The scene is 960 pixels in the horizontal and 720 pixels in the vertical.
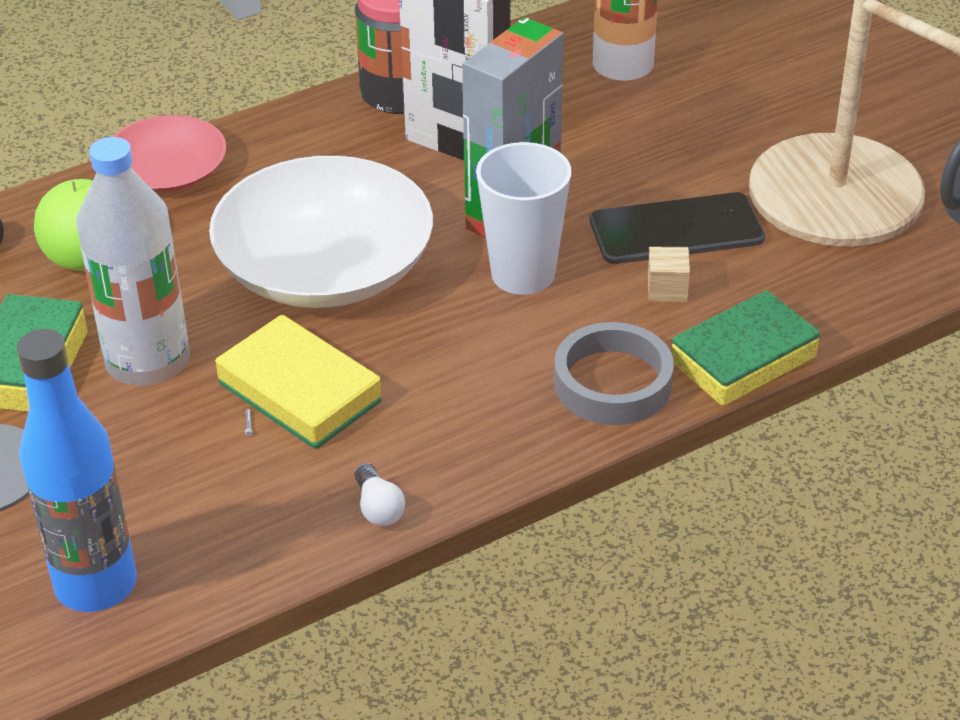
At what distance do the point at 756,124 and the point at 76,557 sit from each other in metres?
0.80

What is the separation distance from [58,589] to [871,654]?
4.094 ft

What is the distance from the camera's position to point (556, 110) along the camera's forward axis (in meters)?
1.60

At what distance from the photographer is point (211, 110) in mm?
3139

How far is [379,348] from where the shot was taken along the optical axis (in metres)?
1.53

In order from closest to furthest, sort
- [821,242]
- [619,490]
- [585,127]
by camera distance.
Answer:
[821,242] → [585,127] → [619,490]

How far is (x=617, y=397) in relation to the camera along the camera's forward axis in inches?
57.19

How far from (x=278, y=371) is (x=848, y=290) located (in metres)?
0.49

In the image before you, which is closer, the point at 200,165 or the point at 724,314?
the point at 724,314

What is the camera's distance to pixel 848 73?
1.58 meters

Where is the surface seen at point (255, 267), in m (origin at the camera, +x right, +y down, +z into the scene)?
(-0.192, -0.079, 1.596)

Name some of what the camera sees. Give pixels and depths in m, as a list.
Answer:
- box (510, 100): 1.533 m
- bottle (131, 271): 1.423 m

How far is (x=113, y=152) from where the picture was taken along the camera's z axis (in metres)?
1.38

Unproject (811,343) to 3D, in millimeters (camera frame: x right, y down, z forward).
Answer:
(267, -13, 1502)

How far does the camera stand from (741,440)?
255.4 centimetres

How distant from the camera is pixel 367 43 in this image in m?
1.73

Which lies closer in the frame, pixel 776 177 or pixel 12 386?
pixel 12 386

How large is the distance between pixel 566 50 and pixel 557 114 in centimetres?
26.1
